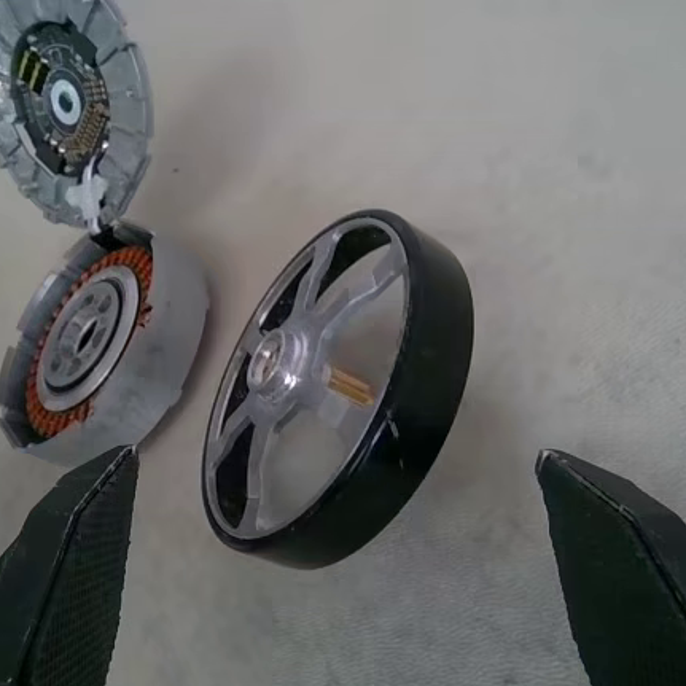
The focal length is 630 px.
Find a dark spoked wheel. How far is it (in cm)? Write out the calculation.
Position in the image: (341, 389)
Edges: (259, 555), (420, 233)
Span in the image = √((420 - 259)² + (555 - 233)²) = 360 px
True span ≈ 6.6 cm
Distance = focal length · true span / span in the image = 630 · 6.6 / 360 = 11.6 cm
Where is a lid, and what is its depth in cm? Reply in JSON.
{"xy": [66, 97], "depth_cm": 22.3}
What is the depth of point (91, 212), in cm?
23.1
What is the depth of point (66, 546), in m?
0.07
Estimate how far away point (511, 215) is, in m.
0.15
